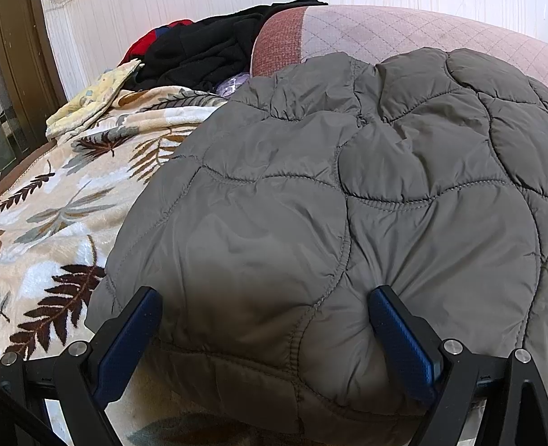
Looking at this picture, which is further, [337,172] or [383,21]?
[383,21]

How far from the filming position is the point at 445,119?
0.467 feet

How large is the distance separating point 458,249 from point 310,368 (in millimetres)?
78

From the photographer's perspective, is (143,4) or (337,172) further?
(143,4)

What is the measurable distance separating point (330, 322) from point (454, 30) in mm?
490

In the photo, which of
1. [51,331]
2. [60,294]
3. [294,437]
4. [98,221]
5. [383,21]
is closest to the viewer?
[294,437]

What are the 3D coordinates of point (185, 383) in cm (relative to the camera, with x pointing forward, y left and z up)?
(11.3, 4.2, -7.7)

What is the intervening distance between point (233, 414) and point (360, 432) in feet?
0.188

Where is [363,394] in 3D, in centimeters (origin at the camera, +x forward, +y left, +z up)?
(8.4, -3.3, -6.2)

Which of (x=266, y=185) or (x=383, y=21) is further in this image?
(x=383, y=21)

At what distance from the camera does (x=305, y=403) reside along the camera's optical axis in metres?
0.091

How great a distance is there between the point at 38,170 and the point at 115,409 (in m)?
0.521

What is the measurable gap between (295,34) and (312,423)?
48.7cm

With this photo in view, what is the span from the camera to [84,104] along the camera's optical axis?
53.9 cm

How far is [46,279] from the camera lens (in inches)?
7.42

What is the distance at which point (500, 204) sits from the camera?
9.8cm

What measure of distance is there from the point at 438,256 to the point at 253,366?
0.296 feet

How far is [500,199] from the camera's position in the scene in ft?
0.325

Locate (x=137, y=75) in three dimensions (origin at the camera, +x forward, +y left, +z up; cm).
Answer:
(56.0, 34.0, 36.5)

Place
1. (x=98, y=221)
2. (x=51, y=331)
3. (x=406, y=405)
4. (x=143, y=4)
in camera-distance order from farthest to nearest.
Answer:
1. (x=143, y=4)
2. (x=98, y=221)
3. (x=51, y=331)
4. (x=406, y=405)

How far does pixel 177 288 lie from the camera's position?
4.64 inches

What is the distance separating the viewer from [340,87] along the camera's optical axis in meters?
0.213

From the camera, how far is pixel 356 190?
0.137m
